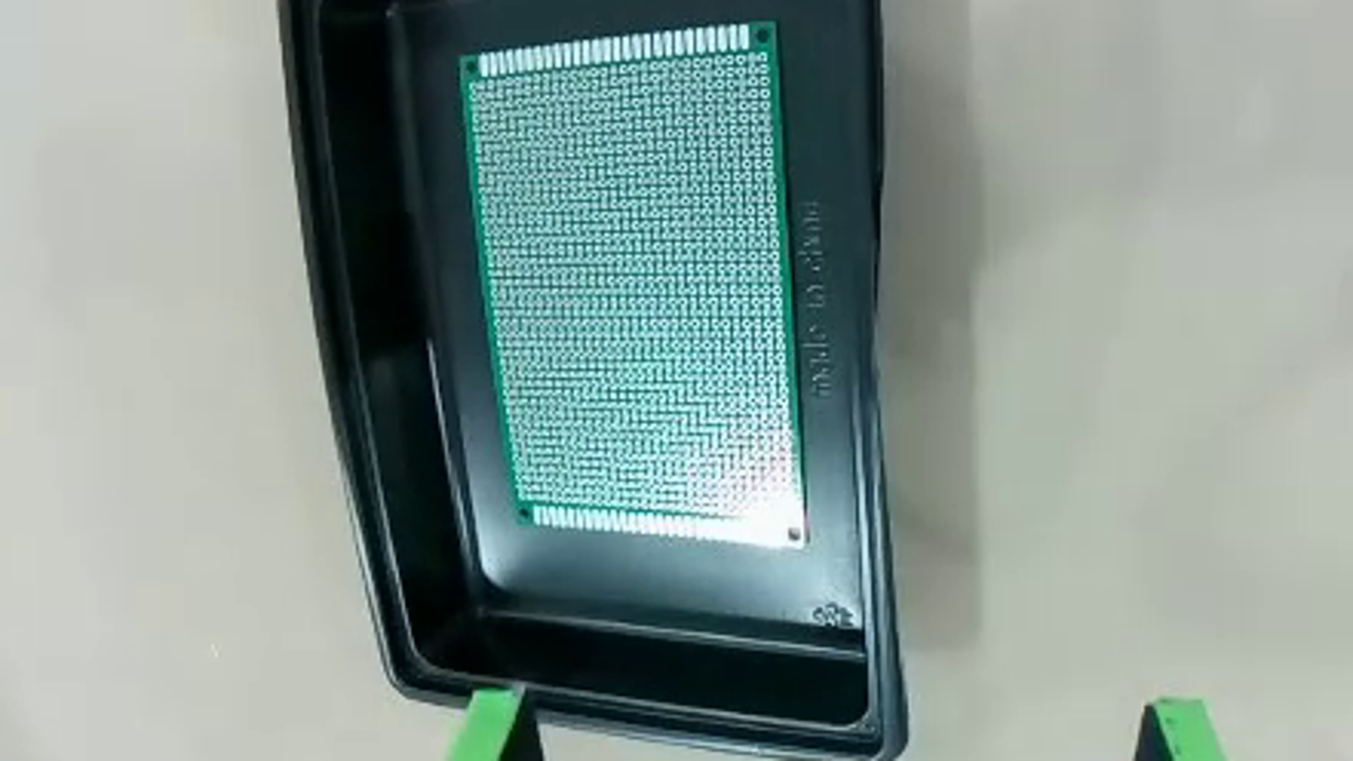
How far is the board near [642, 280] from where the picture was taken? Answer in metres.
0.249 m.
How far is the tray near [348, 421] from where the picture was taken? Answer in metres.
0.249 m.
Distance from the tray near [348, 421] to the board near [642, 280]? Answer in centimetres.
8.0 cm.
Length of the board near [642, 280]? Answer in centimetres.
11.9 cm.
